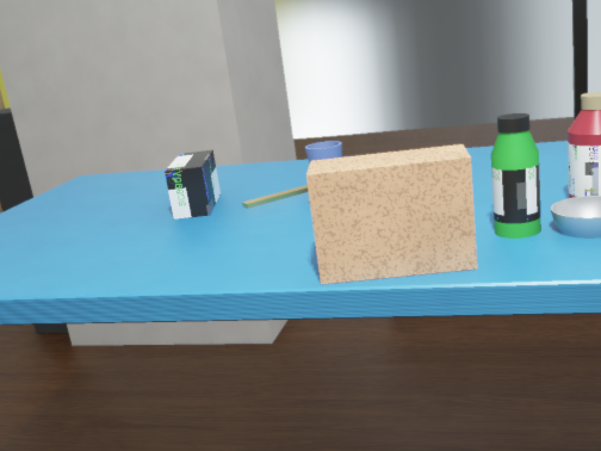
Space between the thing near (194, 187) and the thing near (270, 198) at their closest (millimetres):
39
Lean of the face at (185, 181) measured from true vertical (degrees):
0
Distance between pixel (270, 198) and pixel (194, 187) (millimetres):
97
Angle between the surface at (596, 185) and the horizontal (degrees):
90
